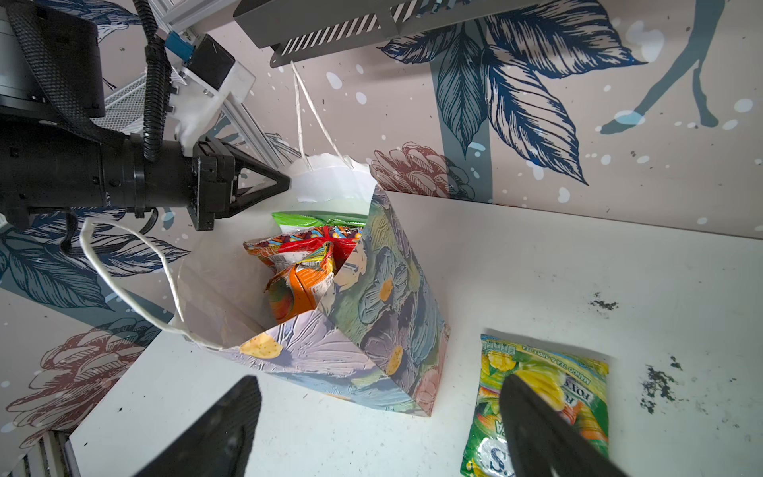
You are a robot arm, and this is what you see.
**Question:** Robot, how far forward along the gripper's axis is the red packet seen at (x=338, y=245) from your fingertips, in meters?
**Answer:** The red packet seen at (x=338, y=245) is 0.188 m ahead.

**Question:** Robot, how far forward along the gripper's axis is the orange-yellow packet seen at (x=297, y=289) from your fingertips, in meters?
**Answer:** The orange-yellow packet seen at (x=297, y=289) is 0.184 m ahead.

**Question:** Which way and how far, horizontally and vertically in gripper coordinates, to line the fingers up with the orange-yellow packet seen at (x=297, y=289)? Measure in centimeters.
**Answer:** To line the gripper up with the orange-yellow packet seen at (x=297, y=289) in its own frame, it should move 9.5 cm left and 10.0 cm down.

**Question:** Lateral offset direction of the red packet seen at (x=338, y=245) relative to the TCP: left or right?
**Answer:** I'd say left.

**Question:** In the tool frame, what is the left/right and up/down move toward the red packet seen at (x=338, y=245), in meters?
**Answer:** The alignment correction needed for the red packet seen at (x=338, y=245) in the gripper frame is 0.046 m left and 0.048 m down.

